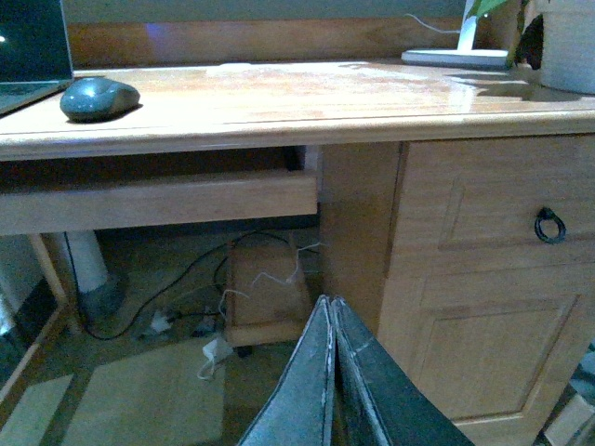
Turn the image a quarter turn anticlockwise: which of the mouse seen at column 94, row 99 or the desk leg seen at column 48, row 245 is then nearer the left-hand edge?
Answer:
the mouse
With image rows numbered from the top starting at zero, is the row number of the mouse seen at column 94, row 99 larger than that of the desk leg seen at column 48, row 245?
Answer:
no
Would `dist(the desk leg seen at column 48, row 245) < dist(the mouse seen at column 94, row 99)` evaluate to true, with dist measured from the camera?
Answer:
no
